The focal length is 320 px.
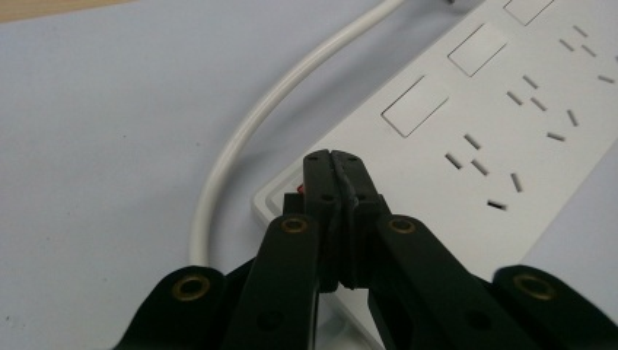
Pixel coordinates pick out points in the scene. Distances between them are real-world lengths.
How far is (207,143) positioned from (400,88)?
86mm

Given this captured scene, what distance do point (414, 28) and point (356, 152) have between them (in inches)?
3.83

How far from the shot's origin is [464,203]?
11.8 cm

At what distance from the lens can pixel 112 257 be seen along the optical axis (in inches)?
4.83

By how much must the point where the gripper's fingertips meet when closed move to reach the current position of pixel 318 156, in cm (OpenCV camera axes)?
(-0.7, -0.8, -1.4)

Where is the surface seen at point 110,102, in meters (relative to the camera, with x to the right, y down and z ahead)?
(-0.089, -0.033, 0.141)

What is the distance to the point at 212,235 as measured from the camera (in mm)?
130

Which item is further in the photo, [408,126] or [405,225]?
[408,126]

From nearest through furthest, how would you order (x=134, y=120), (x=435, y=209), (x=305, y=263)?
(x=305, y=263) → (x=435, y=209) → (x=134, y=120)

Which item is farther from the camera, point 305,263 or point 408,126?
point 408,126

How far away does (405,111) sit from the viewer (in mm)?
126

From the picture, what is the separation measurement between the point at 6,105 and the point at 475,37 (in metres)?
0.207

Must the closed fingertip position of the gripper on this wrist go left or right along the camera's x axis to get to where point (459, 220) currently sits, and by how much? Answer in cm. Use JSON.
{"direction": "right", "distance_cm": 4.6}

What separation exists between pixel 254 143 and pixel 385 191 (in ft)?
0.207

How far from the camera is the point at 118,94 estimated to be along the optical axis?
143mm

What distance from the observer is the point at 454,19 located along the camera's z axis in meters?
0.176

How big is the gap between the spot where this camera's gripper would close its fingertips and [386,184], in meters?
0.019

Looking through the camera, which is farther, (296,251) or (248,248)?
(248,248)

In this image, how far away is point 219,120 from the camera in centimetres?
14.5

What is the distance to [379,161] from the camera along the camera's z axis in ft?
0.389

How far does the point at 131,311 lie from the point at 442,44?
166 mm

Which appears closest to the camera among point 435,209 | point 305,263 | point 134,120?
point 305,263

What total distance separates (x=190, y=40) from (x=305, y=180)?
0.112 m

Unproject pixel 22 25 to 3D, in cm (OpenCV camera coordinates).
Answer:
(-13.5, -7.0, 14.8)

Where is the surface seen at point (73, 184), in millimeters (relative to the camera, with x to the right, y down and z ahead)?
(-97, 4, 129)

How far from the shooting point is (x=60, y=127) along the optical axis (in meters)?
0.135

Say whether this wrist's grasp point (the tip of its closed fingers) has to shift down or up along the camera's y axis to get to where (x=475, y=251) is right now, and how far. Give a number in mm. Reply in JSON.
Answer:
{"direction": "down", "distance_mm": 26}
